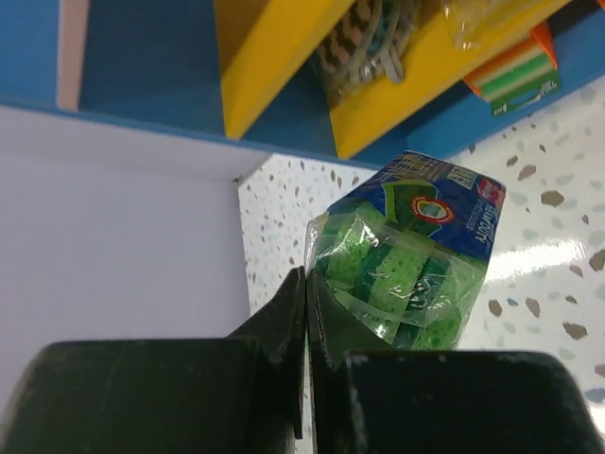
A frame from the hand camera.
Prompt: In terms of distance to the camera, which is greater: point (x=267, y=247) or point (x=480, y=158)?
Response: point (x=267, y=247)

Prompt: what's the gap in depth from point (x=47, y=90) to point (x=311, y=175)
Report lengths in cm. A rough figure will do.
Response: 44 centimetres

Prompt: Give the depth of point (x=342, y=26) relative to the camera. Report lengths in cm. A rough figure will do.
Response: 32 centimetres

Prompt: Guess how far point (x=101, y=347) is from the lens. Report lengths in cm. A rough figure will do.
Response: 3 centimetres

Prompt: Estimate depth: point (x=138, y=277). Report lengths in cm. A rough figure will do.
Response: 83 centimetres

